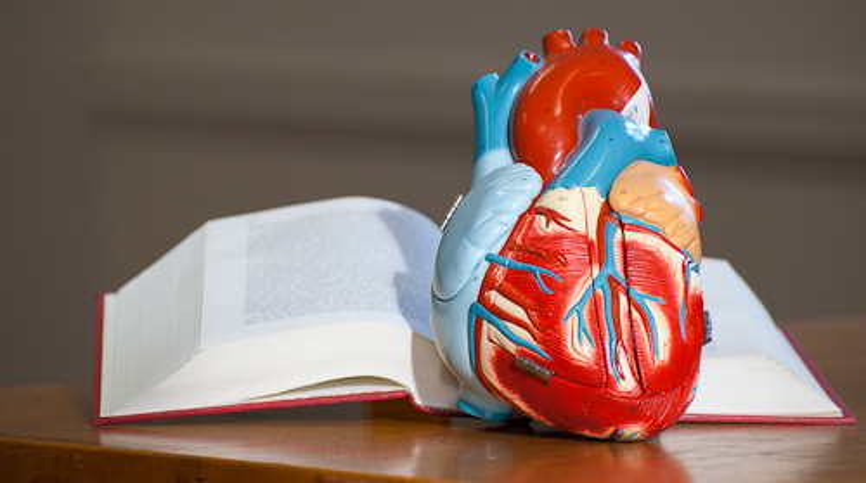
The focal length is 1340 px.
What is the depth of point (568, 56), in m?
0.613
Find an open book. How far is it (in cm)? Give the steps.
Position in the image: (359, 322)
Edges: (99, 307), (842, 405)
Size in pixels = √((842 − 99)² + (405 − 307)²) = 749 px
Actual size ≈ 34.5 cm
Depth = focal length × actual size ÷ size in pixels = 1340 × 34.5 ÷ 749 = 61.7 cm
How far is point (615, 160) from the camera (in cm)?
54.8
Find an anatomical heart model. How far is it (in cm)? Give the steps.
Position in the image: (574, 251)
Edges: (567, 33), (577, 431)
Size in pixels = √((577 − 567)² + (431 − 33)²) = 398 px
Actual size ≈ 16.0 cm
Depth = focal length × actual size ÷ size in pixels = 1340 × 16.0 ÷ 398 = 53.9 cm
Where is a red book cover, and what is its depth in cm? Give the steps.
Position in the image: (425, 409)
Edges: (97, 388), (851, 414)
Size in pixels = √((851 − 97)² + (414 − 388)²) = 754 px
Actual size ≈ 33.5 cm
Depth = focal length × actual size ÷ size in pixels = 1340 × 33.5 ÷ 754 = 59.5 cm
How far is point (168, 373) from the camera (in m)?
0.586
